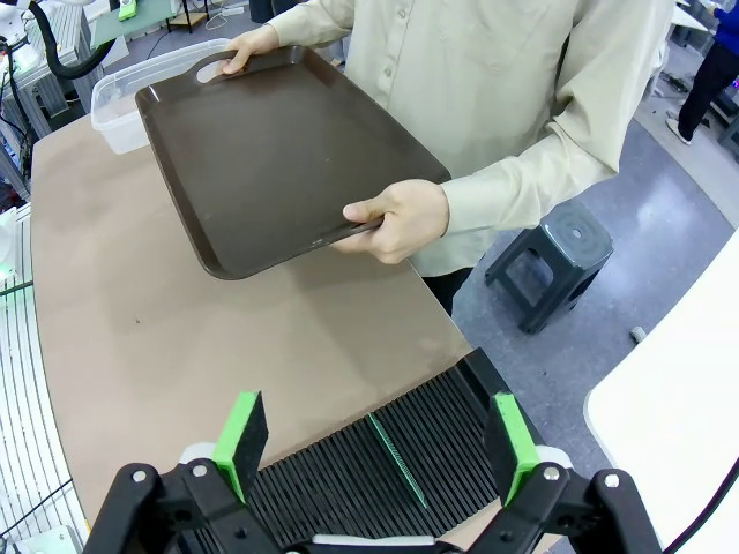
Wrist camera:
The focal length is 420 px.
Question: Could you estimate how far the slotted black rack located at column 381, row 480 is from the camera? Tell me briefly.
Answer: About 46.3 cm.

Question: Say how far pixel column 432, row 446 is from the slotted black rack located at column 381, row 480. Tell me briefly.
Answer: 7.7 cm or so.

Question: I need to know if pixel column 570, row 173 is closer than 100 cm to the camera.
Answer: yes

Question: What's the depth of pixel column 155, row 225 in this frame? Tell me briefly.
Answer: That's 63.4 cm.

